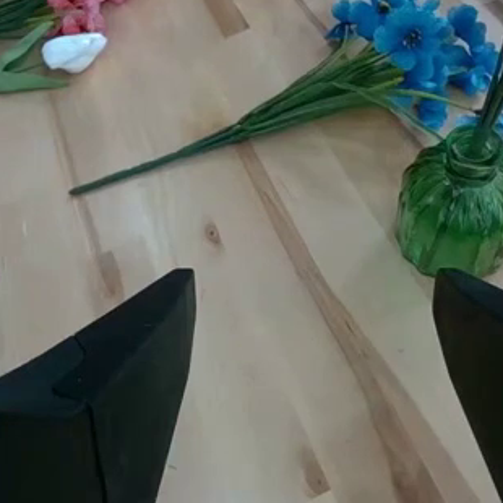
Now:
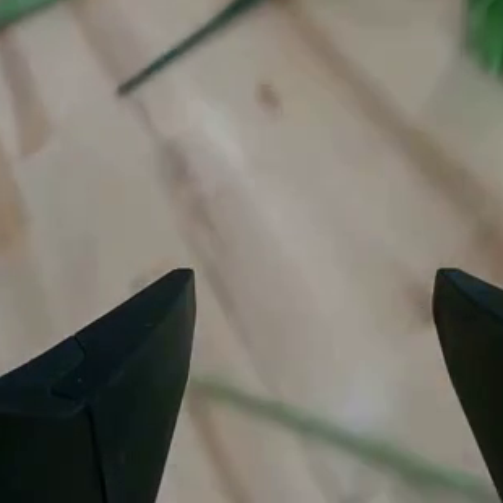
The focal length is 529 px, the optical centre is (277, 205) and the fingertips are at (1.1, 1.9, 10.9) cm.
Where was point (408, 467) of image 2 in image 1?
out of view
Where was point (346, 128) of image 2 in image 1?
[275, 282]
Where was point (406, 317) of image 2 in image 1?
[292, 482]
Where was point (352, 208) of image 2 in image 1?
[265, 361]
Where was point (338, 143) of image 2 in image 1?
[265, 294]
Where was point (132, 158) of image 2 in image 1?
[65, 261]
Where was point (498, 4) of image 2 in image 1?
[426, 212]
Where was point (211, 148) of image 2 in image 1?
[147, 270]
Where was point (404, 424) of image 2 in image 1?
out of view
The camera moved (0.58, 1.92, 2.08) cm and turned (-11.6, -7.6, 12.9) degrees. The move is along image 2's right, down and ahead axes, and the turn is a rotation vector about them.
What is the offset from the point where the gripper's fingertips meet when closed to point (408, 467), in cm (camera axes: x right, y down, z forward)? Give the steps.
Match in image 1: out of view, so can't triangulate
Estimated depth ~ 22.0 cm
Right of the camera = (x - centre x) * depth / focal length = (408 - 277) * 22.0 / 529 = 5.4 cm
Down from the camera = (y - centre y) * depth / focal length = (467 - 205) * 22.0 / 529 = 10.9 cm
Offset = (right, down, depth) - fingertips = (5.4, 10.9, 22.0) - (1.1, 1.9, 10.9) = (4.3, 9.0, 11.1) cm
Between the fingers? no
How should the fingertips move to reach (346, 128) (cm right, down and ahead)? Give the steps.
Match in image 1: (275, 282)
Lens distortion: small
With the camera's turn undone = (275, 282) rotated by (11.6, 7.6, -12.9) degrees = (350, 166)
Parallax in y = 166 - 128 = 38 px
Pixels from centre = 166 - 205 = -39 px
Depth = (focal length * move down - pixels from centre * move ahead) / parallax = (529 * 1.92 - (-39) * 2.08) / 38 = (1015.68 - (-81.12)) / 38 = 1096.8 / 38 = 28.9 cm
Right of the camera = (x - centre x) * depth / focal length = (346 - 277) * 28.9 / 529 = 3.8 cm
Down from the camera = (y - centre y) * depth / focal length = (128 - 205) * 28.9 / 529 = -4.2 cm
Offset = (right, down, depth) - fingertips = (3.8, -4.2, 28.9) - (1.1, 1.9, 10.9) = (2.7, -6.1, 18.0) cm
Between the fingers? no
